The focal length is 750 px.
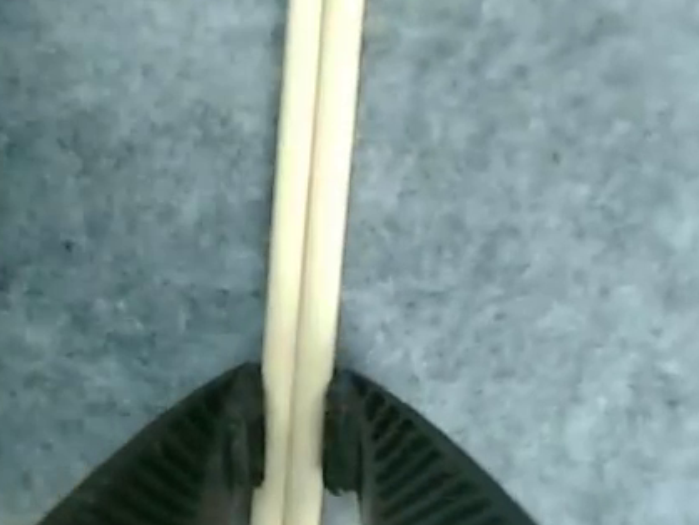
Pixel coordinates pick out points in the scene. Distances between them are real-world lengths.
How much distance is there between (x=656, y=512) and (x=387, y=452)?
6.5 centimetres

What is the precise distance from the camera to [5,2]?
0.439 ft

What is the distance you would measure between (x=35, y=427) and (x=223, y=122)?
0.236 feet

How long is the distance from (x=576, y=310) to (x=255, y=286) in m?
0.059

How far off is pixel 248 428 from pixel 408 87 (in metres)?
0.063

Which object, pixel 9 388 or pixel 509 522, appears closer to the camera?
pixel 509 522

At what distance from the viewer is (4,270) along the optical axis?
0.475 ft

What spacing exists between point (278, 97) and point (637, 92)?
61 mm

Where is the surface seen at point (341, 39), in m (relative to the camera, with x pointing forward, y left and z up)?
(0.128, 0.001, 0.038)

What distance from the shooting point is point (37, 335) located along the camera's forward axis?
0.147m

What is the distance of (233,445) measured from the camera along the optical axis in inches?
4.44

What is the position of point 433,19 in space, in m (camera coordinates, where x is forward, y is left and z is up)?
(0.126, -0.014, 0.041)

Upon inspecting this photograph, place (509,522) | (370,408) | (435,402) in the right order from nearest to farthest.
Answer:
1. (509,522)
2. (370,408)
3. (435,402)

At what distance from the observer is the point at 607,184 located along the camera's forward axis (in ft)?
0.426

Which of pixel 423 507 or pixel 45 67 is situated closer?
pixel 423 507

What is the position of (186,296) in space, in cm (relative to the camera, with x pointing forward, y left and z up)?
(14.3, 3.1, -0.7)

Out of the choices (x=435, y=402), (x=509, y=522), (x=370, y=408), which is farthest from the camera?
(x=435, y=402)

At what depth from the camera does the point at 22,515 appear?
0.155 meters

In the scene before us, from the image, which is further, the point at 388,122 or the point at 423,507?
the point at 388,122

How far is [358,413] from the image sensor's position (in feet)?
0.379

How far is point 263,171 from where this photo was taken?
137mm

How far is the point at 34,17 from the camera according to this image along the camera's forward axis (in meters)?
0.134

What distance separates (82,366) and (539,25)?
0.105 meters
